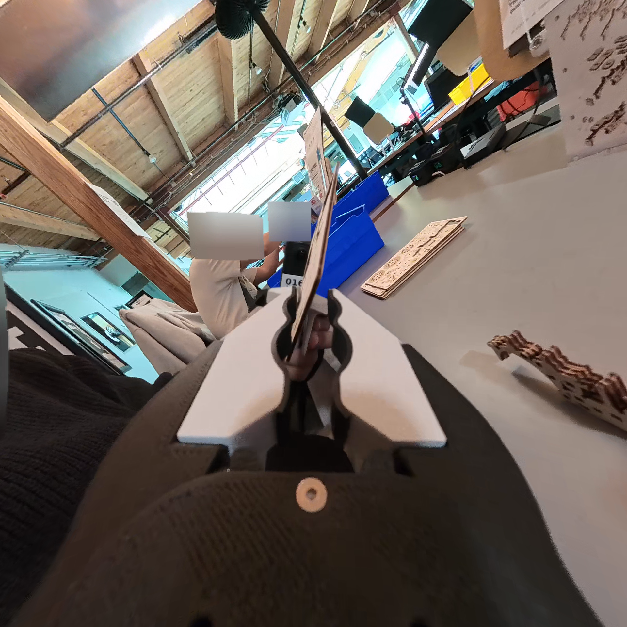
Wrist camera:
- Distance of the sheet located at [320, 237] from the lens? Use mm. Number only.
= 145
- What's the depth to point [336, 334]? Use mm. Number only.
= 106
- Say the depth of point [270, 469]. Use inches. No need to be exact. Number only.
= 9
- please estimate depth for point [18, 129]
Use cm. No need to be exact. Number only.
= 151
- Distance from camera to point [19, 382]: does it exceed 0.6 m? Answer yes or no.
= no
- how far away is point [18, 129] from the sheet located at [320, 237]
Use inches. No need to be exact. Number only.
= 94
